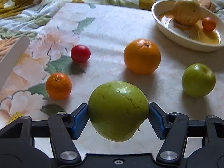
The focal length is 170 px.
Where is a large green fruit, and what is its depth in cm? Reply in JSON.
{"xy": [118, 109], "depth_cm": 11.6}
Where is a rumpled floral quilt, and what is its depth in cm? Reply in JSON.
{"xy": [16, 0], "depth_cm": 75.2}
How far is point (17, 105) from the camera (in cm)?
20.6
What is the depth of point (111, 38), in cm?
31.6
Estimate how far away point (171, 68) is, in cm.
27.2
